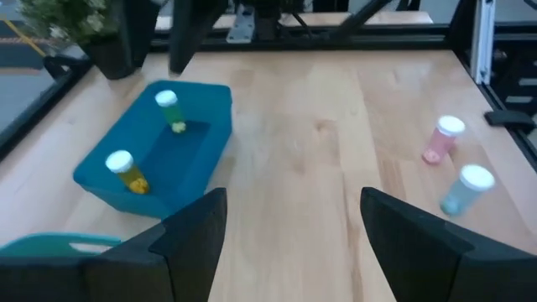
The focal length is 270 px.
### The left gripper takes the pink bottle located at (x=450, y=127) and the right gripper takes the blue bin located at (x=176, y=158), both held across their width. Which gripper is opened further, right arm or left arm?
Right arm

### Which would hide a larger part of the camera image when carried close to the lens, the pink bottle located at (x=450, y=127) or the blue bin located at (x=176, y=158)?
The blue bin

